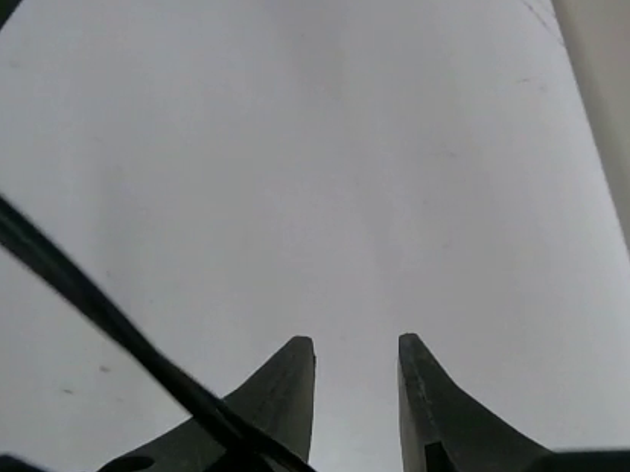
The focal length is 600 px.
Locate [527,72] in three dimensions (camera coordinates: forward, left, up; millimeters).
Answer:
(618, -222, 171)

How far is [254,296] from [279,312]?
2.3 cm

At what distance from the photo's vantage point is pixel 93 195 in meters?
0.478

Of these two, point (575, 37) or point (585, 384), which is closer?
point (585, 384)

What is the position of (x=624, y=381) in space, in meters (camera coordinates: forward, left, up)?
(0.518, -0.284, -0.133)

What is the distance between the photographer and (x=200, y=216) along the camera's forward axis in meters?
0.489

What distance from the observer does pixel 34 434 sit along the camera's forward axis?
412 mm

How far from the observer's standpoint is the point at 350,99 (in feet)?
1.829

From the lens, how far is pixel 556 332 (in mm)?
521

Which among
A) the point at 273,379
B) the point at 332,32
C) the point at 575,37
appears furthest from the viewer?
the point at 575,37

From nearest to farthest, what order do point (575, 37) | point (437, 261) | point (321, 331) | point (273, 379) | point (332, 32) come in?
point (273, 379) → point (321, 331) → point (437, 261) → point (332, 32) → point (575, 37)

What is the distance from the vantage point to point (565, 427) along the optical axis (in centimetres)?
49.1

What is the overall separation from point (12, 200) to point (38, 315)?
0.089 meters

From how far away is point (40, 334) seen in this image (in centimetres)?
43.5

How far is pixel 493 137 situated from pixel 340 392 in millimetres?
291

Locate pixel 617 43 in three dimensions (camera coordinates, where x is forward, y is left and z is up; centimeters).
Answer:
(58.5, -30.3, 19.4)

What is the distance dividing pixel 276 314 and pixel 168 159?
6.01 inches

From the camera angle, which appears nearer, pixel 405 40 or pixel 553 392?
pixel 553 392

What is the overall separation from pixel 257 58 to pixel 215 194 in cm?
13.8

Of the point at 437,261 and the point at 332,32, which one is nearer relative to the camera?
the point at 437,261

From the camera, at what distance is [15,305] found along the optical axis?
43.9 cm

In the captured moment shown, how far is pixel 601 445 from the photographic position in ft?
1.615

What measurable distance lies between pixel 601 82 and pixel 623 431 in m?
0.354
